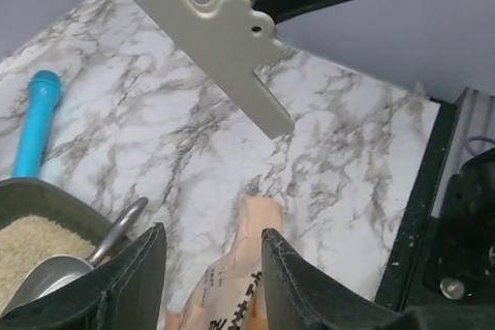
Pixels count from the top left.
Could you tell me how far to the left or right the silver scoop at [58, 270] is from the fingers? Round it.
18 cm left

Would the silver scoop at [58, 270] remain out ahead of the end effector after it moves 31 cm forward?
No

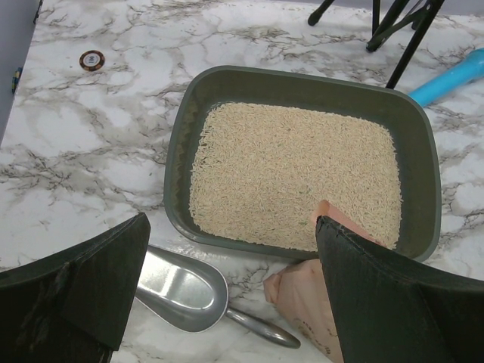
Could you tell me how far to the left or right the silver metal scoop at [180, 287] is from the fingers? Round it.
8 cm left

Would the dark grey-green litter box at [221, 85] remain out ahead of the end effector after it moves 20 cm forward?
Yes

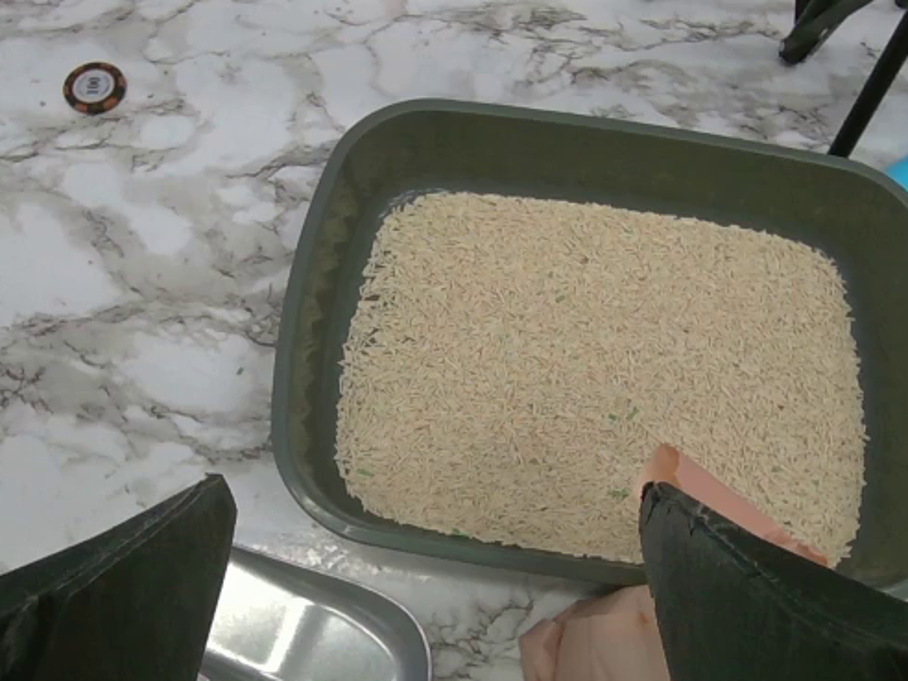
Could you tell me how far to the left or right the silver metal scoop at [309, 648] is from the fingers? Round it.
8 cm left

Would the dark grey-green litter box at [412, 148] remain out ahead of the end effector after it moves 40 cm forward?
No

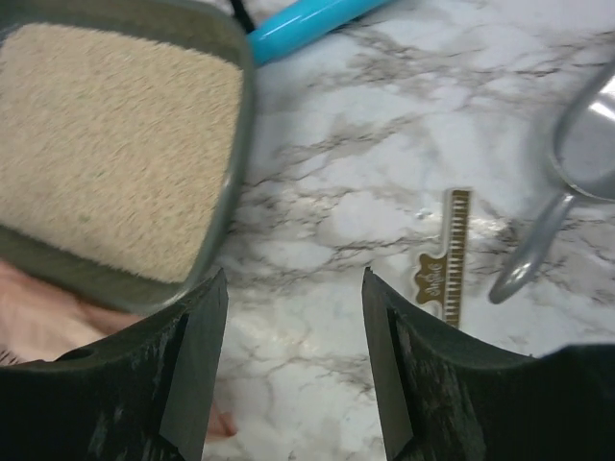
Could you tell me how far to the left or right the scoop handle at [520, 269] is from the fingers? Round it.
15 cm right

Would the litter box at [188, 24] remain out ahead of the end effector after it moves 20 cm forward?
Yes

